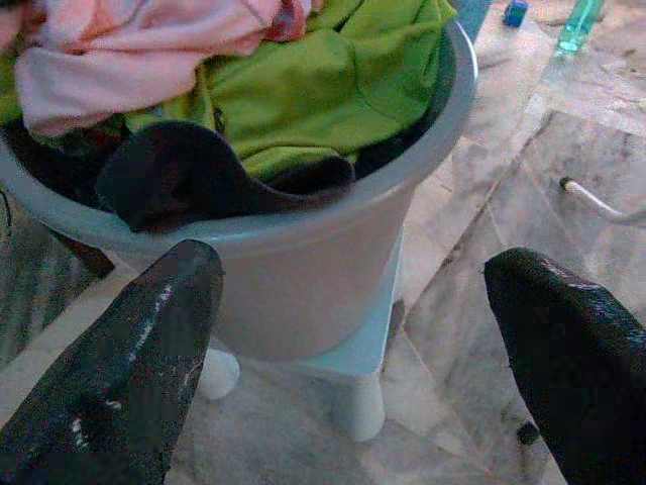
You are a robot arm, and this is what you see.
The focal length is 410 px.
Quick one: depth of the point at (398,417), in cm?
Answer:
65.5 centimetres
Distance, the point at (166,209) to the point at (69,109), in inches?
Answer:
3.5 inches
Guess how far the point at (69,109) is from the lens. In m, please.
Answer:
0.197 metres
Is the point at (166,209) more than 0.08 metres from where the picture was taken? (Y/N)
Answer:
Y
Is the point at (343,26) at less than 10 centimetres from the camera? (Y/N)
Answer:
N
